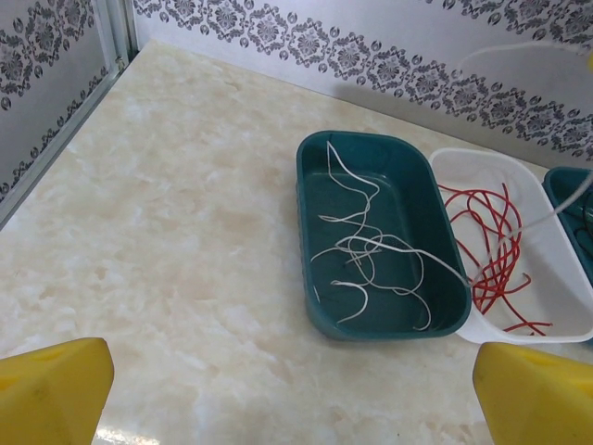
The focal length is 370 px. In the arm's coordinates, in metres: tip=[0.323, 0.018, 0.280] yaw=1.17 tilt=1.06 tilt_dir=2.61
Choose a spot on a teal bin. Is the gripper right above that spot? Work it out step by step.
Teal bin: at (406, 209)
Spot straight below the gripper: (217, 432)
Offset right in the picture ≈ 0.207 m
Offset up in the picture ≈ 0.253 m
Picture right, in the arm's axes = (cos(yaw), sin(yaw)) = (cos(1.17), sin(1.17)) = (0.390, 0.921)
Picture up, in the arm's axes = (-sin(yaw), cos(yaw)) = (-0.921, 0.390)
Move = offset right · picture right + offset up · picture up = 0.207 · (0.390, 0.921) + 0.253 · (-0.921, 0.390) = (-0.152, 0.289) m
Goal = tip + move = (0.323, 0.018) + (-0.152, 0.289) = (0.171, 0.307) m
Length of the move = √((-0.152)² + 0.289²) = 0.327 m
Lined up (within 0.02 m)? 0.327 ≥ 0.02, so no
